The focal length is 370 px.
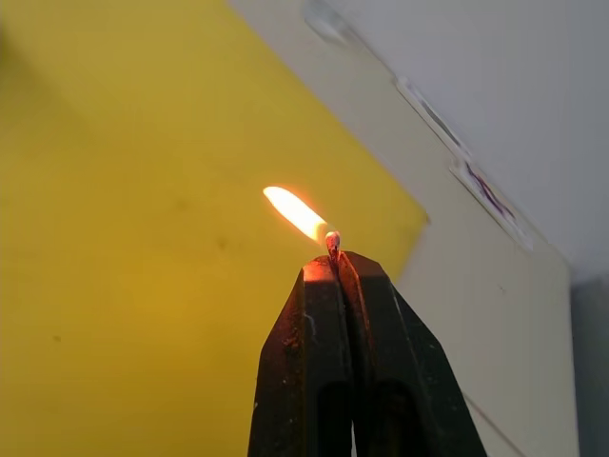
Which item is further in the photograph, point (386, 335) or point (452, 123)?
point (452, 123)

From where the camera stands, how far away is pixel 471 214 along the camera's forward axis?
51.2cm

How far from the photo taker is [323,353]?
0.062 m

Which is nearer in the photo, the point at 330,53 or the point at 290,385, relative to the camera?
the point at 290,385

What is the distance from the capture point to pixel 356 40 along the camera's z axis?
605 millimetres

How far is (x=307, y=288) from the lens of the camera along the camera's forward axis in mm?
75

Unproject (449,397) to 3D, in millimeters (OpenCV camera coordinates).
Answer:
(24, 26, 58)

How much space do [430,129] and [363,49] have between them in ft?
0.571

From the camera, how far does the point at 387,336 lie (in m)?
0.065

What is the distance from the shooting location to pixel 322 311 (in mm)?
69

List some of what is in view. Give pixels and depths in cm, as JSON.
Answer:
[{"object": "match", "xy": [332, 244], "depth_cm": 10.6}]

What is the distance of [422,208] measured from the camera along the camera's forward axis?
16.77 inches

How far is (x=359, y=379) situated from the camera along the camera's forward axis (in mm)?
64

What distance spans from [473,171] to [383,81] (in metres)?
0.208

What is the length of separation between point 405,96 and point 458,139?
0.393 feet

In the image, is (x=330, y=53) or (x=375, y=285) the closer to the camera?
(x=375, y=285)

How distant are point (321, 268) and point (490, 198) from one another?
0.587m

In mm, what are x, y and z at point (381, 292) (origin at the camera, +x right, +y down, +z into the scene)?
(16, 12, 73)
